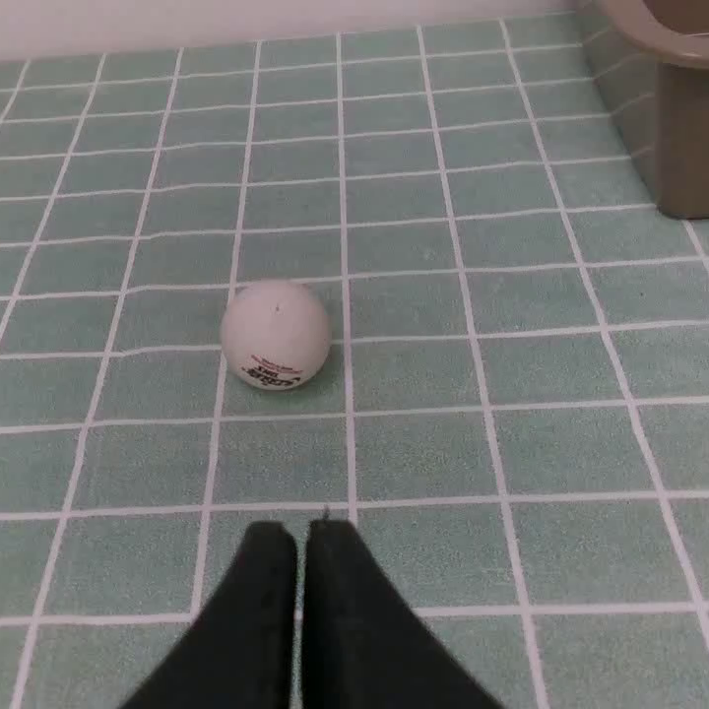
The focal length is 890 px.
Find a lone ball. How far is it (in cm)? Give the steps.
Pixel: (277, 334)
Endpoints: (220, 335), (331, 335)
Apparent size = 331 - 220 = 111 px
Actual size ~ 4.0 cm
Distance from the camera = focal length * actual size / apparent size = 890 * 4.0 / 111 = 32.1 cm
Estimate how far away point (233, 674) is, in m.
0.08
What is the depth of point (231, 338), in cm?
31.9
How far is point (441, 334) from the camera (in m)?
0.35
